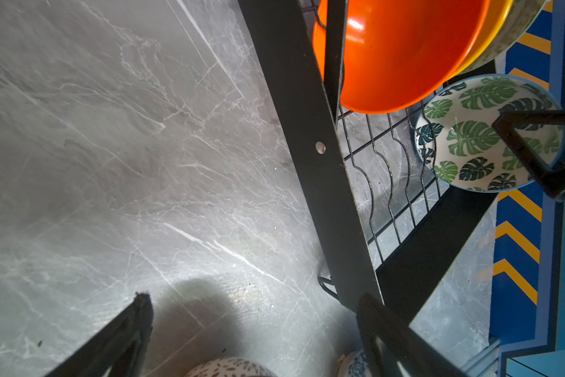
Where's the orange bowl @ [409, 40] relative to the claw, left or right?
Right

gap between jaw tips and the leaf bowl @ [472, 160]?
33.8 cm

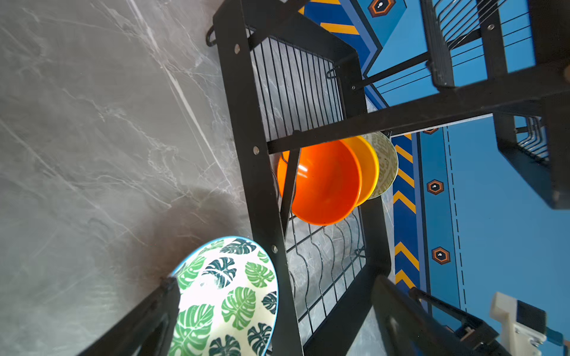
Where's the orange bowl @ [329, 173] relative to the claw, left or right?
Right

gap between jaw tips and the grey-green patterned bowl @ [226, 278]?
14.2 cm

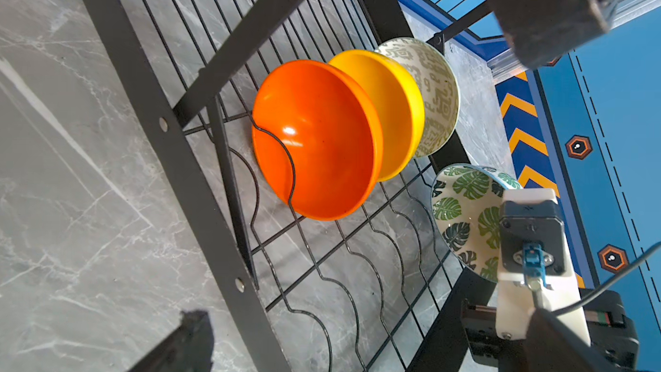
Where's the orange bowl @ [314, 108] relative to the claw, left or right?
Left

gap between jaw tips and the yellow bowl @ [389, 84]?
18.5 cm

